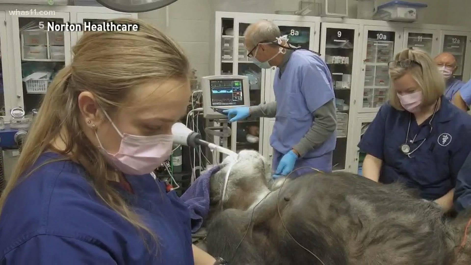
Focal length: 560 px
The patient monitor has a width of 1 foot.
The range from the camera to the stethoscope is 8 feet.
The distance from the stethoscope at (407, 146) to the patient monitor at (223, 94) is 4 feet.
